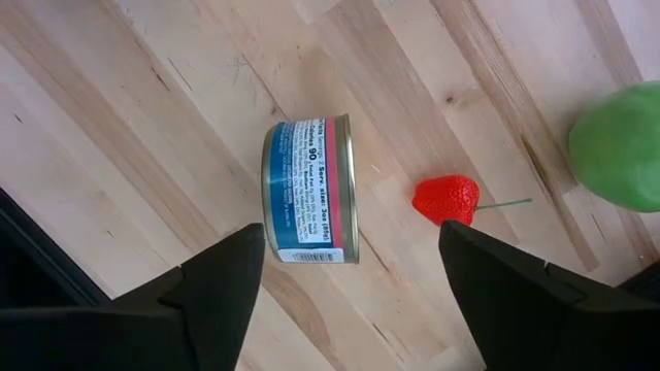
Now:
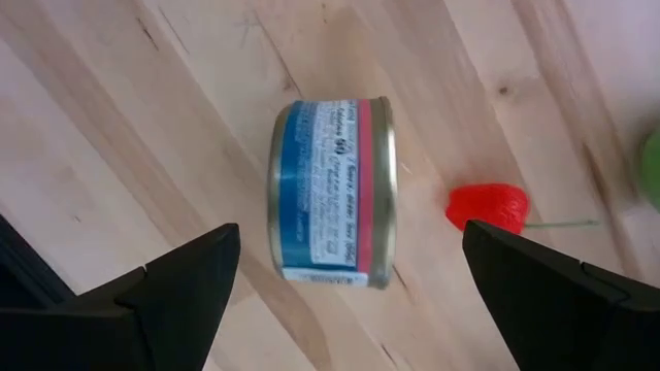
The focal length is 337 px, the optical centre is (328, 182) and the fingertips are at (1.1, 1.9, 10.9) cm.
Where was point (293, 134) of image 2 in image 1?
[278, 148]
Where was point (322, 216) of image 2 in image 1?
[302, 206]
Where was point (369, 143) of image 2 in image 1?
[333, 150]
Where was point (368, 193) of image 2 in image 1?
[334, 186]
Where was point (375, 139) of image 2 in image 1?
[338, 146]
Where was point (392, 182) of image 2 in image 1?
[351, 176]
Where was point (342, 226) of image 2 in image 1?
[319, 212]
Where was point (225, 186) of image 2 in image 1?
[229, 196]
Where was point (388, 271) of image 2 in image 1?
[356, 244]
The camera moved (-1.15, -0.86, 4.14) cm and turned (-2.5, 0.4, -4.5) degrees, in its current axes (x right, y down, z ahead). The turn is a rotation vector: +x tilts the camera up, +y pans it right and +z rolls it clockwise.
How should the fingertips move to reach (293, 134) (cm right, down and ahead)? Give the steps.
Match in image 1: (278, 148)
Lens distortion: small
With the camera's turn undone = (278, 148) rotated by (2.5, -0.4, 4.5) degrees = (279, 129)
Disparity in x = 279 - 293 = -14 px
Pixels from centre = 279 - 328 = -49 px
Depth = (focal length * move right - pixels from centre * move ahead) / disparity = (337 * (-1.15) - (-49) * 4.14) / (-14) = (-387.55 - (-202.86)) / (-14) = -184.69 / (-14) = 13.2 cm
Right of the camera = (x - centre x) * depth / focal length = (293 - 328) * 13.2 / 337 = -1.4 cm
Down from the camera = (y - centre y) * depth / focal length = (134 - 182) * 13.2 / 337 = -1.9 cm
From the fingertips = (right, down, depth) - fingertips = (-1.4, -1.9, 13.2) - (1.1, 1.9, 10.9) = (-2.5, -3.8, 2.3) cm
Between the fingers? no
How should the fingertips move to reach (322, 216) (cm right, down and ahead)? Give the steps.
Match in image 1: (302, 206)
Lens distortion: small
With the camera's turn undone = (302, 206) rotated by (2.5, -0.4, 4.5) degrees = (298, 189)
Disparity in y = 189 - 216 = -27 px
Pixels from centre = 189 - 182 = 7 px
Depth = (focal length * move down - pixels from centre * move ahead) / disparity = (337 * (-0.86) - 7 * 4.14) / (-27) = (-289.82 - 28.98) / (-27) = -318.8 / (-27) = 11.8 cm
Right of the camera = (x - centre x) * depth / focal length = (322 - 328) * 11.8 / 337 = -0.2 cm
Down from the camera = (y - centre y) * depth / focal length = (216 - 182) * 11.8 / 337 = 1.2 cm
From the fingertips = (right, down, depth) - fingertips = (-0.2, 1.2, 11.8) - (1.1, 1.9, 10.9) = (-1.3, -0.7, 0.9) cm
Between the fingers? maybe
